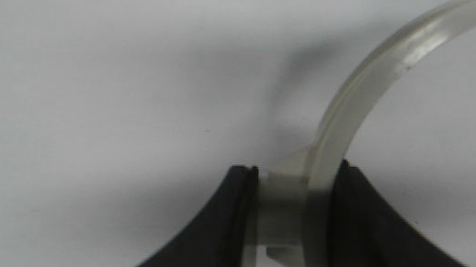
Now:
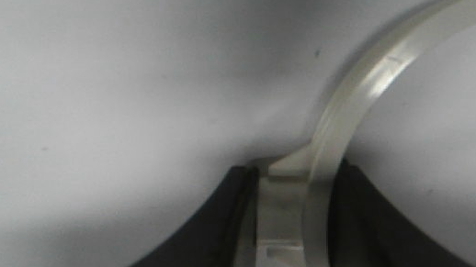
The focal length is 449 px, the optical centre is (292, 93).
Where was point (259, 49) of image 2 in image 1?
[337, 73]
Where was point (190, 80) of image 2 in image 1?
[296, 91]
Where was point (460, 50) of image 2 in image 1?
[456, 79]
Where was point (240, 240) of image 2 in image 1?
on the gripper
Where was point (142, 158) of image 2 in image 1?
[266, 137]
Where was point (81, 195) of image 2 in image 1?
[228, 159]
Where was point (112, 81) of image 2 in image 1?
[251, 89]
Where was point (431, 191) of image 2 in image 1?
[439, 167]
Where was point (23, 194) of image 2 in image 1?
[195, 156]
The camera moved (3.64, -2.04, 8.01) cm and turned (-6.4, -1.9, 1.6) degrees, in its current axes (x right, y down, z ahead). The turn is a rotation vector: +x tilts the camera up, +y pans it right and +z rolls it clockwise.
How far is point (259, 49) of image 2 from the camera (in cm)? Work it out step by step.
Same point in image 1: (337, 73)
Lens distortion: small
Without the rotation = (337, 73) rotated by (6.4, 1.9, -1.6) degrees = (351, 21)
Parallax in x = 351 - 259 = 92 px
Pixels from centre = 351 - 292 = 59 px
Depth = (focal length · move right - pixels from centre · move ahead) / parallax = (449 · 3.64 - 59 · 8.01) / 92 = (1634.36 - 472.59) / 92 = 1161.77 / 92 = 12.6 cm
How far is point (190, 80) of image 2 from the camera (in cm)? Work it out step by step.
Same point in image 1: (296, 91)
Lens distortion: small
Without the rotation = (296, 91) rotated by (6.4, 1.9, -1.6) degrees = (310, 40)
Parallax in x = 310 - 190 = 120 px
Pixels from centre = 310 - 292 = 18 px
Depth = (focal length · move right - pixels from centre · move ahead) / parallax = (449 · 3.64 - 18 · 8.01) / 120 = (1634.36 - 144.18) / 120 = 1490.18 / 120 = 12.4 cm
